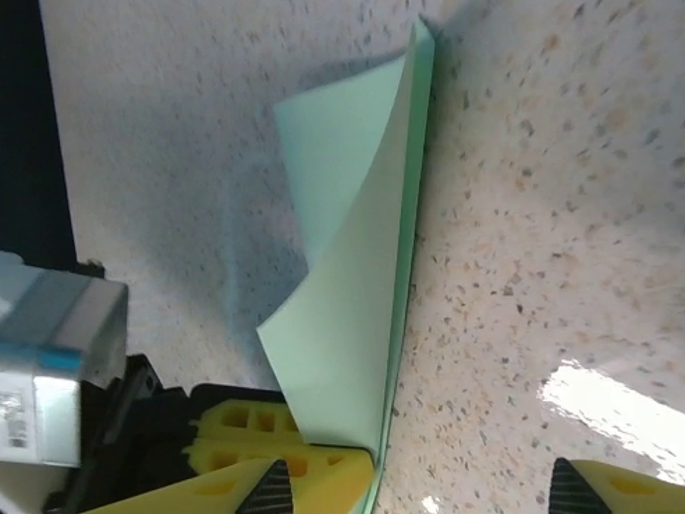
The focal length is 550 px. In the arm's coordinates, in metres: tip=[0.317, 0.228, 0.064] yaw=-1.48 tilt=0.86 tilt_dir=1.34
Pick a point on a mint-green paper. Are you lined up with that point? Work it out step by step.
Mint-green paper: at (352, 133)
Going straight down, the gripper lands at: (599, 391)
Offset right in the image: about -0.096 m
Offset up in the image: about 0.064 m
Image right, in the arm's axes = (cos(yaw), sin(yaw)) = (cos(-1.48), sin(-1.48)) = (0.091, -0.996)
Image up, in the arm's axes = (-sin(yaw), cos(yaw)) = (0.996, 0.091)
Move = offset right * image right + offset up * image up = -0.096 * (0.091, -0.996) + 0.064 * (0.996, 0.091) = (0.055, 0.101) m
New position = tip + move = (0.317, 0.228) + (0.055, 0.101) = (0.372, 0.329) m
Length of the move = sqrt(0.055^2 + 0.101^2) = 0.115 m
Lined up (within 0.02 m)? 0.115 >= 0.02, so no
